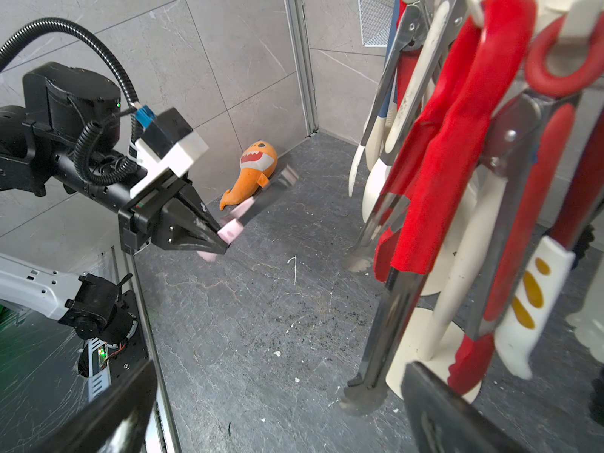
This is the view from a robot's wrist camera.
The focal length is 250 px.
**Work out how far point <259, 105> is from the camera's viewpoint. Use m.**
0.794 m

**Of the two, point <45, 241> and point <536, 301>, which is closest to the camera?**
Point <536, 301>

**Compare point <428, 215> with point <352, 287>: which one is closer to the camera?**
Point <428, 215>

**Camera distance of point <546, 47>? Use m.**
0.099 m

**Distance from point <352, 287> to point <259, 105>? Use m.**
0.601 m

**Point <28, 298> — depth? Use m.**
0.367 m

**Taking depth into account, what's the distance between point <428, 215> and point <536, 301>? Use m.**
0.069 m

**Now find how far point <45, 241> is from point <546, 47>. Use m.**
0.922 m

